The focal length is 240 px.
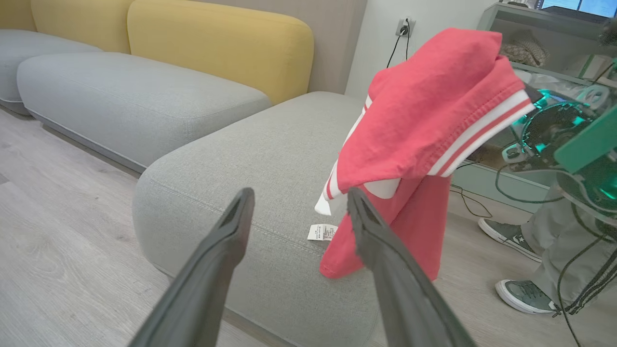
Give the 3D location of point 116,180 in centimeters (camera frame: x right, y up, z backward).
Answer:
(-75.8, -5.9, -92.7)

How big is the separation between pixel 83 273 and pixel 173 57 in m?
1.212

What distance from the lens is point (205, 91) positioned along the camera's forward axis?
3.066 ft

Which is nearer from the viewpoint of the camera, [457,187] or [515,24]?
[515,24]

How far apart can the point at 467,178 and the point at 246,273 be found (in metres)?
1.359

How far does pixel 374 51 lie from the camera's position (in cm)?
143.5

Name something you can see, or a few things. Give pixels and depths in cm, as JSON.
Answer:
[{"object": "small white label", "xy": [322, 232], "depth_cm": 38.9}]

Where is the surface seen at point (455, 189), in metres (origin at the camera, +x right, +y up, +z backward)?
(0.840, -0.137, -1.313)

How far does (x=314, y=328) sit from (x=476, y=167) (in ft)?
4.242

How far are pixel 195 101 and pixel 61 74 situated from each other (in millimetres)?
644

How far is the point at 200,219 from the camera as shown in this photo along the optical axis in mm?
422

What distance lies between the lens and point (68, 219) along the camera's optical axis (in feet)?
2.378

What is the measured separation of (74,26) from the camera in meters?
1.563

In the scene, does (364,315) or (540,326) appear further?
(540,326)

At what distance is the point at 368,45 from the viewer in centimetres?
143.4

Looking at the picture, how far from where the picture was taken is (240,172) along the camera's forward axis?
0.481 m

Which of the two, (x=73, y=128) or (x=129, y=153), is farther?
(x=73, y=128)

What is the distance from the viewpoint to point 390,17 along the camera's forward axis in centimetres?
133.3
